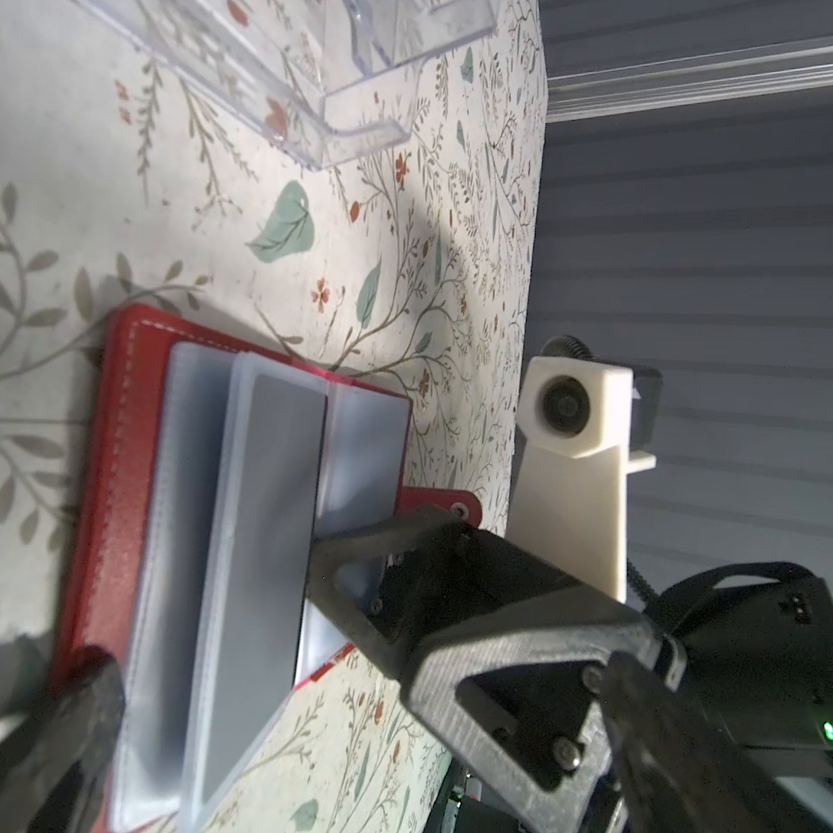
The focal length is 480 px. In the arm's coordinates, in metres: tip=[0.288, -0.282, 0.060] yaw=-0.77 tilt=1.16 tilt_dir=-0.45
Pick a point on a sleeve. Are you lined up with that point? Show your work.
Sleeve: pixel (243, 541)
Where the gripper would land if it went straight down: (210, 636)
Gap right in the picture: about 0.012 m
Gap up in the picture: about 0.016 m
Picture right, in the arm's axes = (cos(yaw), sin(yaw)) = (cos(-0.77), sin(-0.77)) = (0.718, -0.696)
Picture up, in the arm's axes = (-sin(yaw), cos(yaw)) = (0.696, 0.718)
Move = gap right * picture right + gap up * picture up = 0.012 * (0.718, -0.696) + 0.016 * (0.696, 0.718) = (0.020, 0.003) m
Goal = tip + move = (0.288, -0.282) + (0.020, 0.003) = (0.308, -0.279) m
Distance to move = sqrt(0.020^2 + 0.003^2) = 0.02022 m
Lined up (within 0.02 m)? 0.02022 >= 0.02, so no
